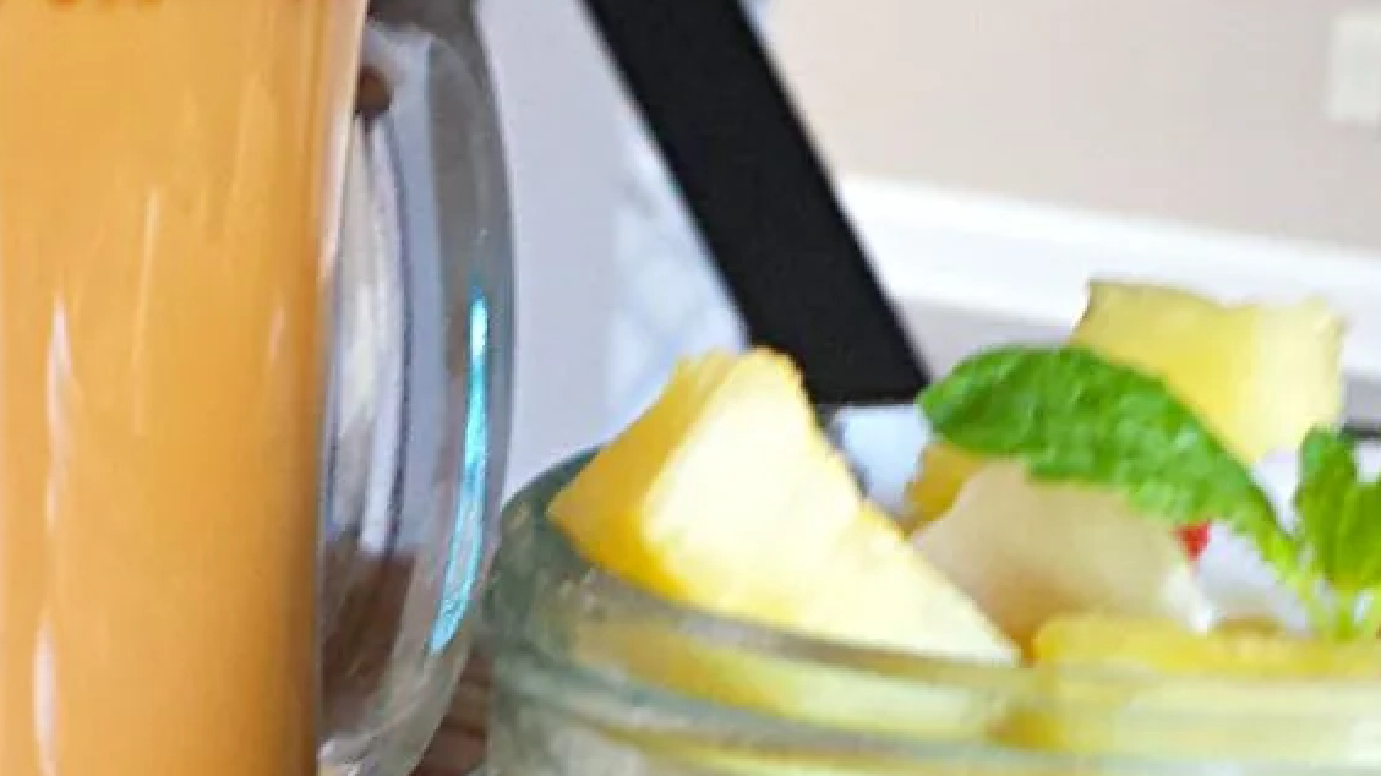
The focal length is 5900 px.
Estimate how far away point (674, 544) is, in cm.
24.9
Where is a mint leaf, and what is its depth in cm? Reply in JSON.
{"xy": [1110, 441], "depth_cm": 24.8}
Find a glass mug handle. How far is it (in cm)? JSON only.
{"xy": [412, 383], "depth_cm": 31.5}
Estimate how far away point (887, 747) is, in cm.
23.9
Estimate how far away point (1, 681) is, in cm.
28.1
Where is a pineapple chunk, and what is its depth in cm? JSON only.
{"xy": [762, 517], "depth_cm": 24.9}
